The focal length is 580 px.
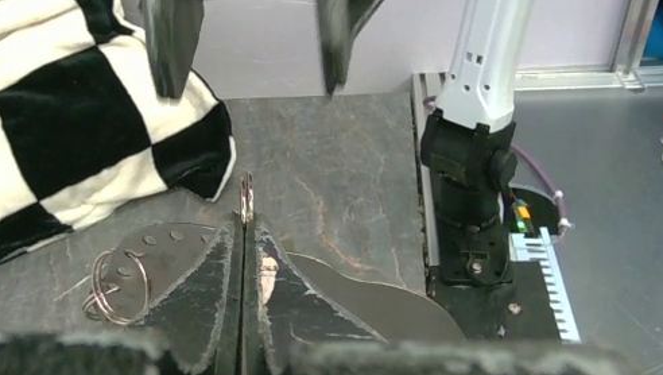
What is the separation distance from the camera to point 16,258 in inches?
26.92

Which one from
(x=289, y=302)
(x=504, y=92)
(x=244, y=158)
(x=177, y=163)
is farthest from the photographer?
(x=244, y=158)

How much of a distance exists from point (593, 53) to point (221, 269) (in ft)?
2.97

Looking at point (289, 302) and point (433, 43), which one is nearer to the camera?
point (289, 302)

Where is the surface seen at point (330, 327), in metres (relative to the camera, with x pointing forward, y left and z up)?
(0.082, 0.000, -0.019)

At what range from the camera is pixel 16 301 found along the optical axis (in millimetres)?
637

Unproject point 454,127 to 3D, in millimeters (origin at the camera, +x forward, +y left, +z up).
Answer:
(586, -118, 59)

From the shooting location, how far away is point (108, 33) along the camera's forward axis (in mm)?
698

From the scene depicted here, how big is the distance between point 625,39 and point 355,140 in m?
0.41

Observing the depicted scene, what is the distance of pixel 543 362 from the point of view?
1.38 inches

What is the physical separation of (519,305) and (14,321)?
53.6cm

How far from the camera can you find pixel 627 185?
2.370ft

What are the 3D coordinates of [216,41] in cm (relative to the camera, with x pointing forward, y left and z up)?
(88.9, 18.1, 23.0)

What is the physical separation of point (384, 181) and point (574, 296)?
0.25 meters

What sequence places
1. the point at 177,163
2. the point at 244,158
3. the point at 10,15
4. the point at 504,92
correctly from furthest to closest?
the point at 244,158
the point at 177,163
the point at 10,15
the point at 504,92

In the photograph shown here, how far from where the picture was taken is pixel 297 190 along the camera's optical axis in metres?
0.75

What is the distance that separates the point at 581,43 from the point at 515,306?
0.46 metres

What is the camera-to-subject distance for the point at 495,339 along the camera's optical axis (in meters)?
0.58

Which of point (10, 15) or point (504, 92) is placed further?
point (10, 15)

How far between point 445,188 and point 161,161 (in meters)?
0.35

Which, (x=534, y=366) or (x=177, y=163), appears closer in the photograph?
(x=534, y=366)

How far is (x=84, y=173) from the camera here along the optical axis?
0.68 meters

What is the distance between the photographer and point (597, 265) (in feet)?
2.10
